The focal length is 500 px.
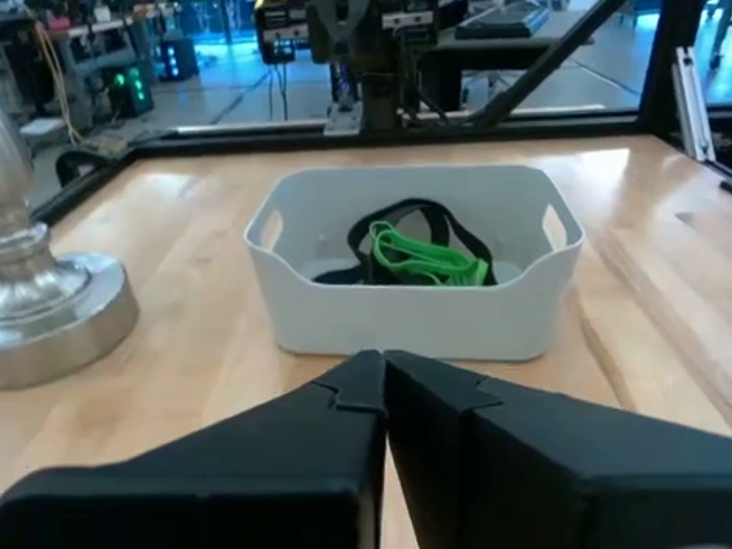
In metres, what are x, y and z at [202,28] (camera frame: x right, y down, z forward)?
(-1.314, -1.972, 3.957)

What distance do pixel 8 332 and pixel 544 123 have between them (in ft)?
2.186

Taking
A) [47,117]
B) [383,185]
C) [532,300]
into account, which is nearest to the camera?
[532,300]

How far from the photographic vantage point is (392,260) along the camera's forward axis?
362mm

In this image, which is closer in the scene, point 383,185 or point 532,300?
point 532,300

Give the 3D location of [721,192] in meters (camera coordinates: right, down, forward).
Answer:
(0.354, -0.082, 0.525)

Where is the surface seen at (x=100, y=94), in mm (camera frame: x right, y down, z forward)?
(-2015, -1367, 3670)

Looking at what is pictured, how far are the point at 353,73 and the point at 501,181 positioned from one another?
384mm

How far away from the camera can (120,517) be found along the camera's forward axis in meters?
0.036

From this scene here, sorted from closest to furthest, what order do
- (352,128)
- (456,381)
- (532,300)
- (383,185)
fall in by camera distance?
(456,381)
(532,300)
(383,185)
(352,128)

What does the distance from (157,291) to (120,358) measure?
8.4 centimetres

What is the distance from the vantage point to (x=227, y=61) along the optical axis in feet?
13.432

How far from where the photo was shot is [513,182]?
1.261ft

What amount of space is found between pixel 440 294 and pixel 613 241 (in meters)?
0.233

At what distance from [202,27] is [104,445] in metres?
4.383

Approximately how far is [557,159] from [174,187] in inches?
18.63

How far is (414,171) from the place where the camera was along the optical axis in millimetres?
390

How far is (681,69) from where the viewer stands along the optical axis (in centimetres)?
63.7

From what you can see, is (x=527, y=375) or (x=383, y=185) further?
(x=383, y=185)

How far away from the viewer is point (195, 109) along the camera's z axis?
11.633 feet

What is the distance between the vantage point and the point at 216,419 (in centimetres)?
28.7

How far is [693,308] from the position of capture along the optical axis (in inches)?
14.19

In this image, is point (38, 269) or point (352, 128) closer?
point (38, 269)
